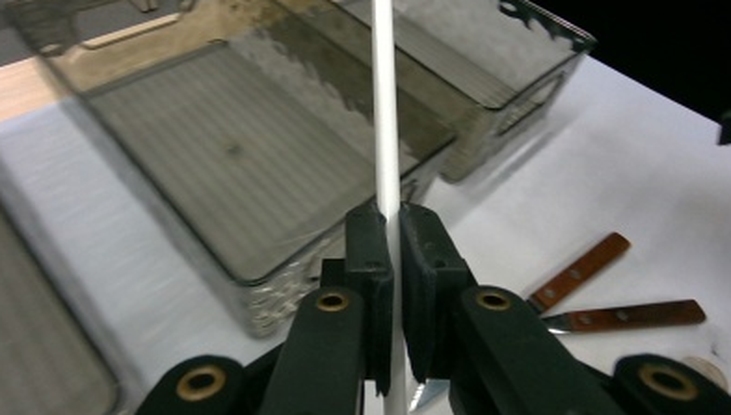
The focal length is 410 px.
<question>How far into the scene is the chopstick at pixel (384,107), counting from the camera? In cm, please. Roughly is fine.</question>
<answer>11 centimeters.</answer>
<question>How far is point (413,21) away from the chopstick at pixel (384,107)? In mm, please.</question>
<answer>390 millimeters.</answer>
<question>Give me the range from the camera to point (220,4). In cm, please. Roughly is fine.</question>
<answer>35 centimeters.</answer>
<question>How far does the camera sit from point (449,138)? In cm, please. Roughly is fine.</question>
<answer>23 centimeters.</answer>
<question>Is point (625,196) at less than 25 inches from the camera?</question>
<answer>Yes.</answer>
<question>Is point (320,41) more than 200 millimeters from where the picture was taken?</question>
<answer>Yes.</answer>
